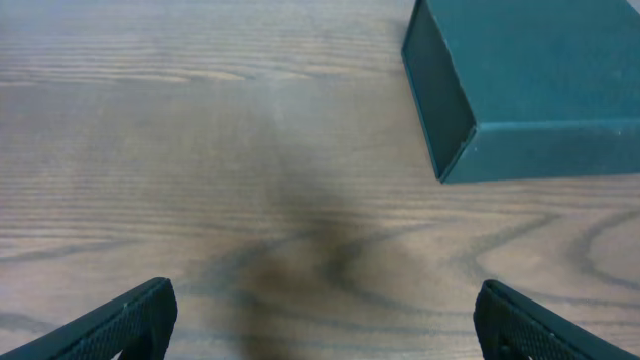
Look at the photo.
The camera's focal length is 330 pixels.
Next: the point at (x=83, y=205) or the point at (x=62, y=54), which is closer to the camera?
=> The point at (x=83, y=205)
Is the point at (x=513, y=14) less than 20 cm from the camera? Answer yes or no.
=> No
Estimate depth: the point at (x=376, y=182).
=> 29.8 cm
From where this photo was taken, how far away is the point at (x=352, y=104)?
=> 34.5 cm
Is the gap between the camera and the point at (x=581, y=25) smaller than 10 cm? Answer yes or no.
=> No
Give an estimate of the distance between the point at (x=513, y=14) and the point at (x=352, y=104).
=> 16.8 cm
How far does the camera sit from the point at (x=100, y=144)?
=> 30.9 cm
